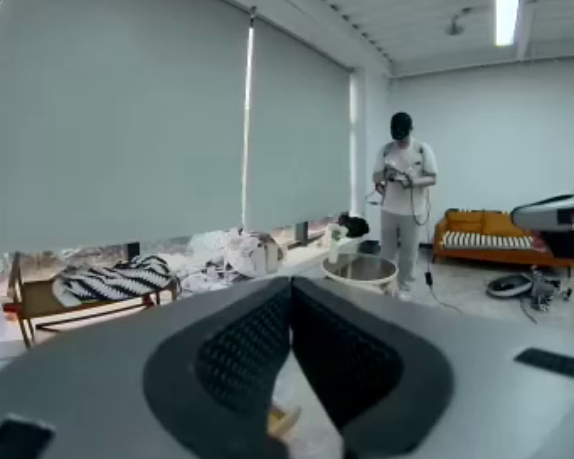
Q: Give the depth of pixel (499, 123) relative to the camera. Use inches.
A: 101.2
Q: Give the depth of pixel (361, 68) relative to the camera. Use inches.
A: 106.9
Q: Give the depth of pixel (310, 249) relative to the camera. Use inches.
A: 102.8
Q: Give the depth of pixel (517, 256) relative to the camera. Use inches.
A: 94.2
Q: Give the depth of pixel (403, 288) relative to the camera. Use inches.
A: 91.3
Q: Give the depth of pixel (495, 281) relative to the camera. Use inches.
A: 86.1
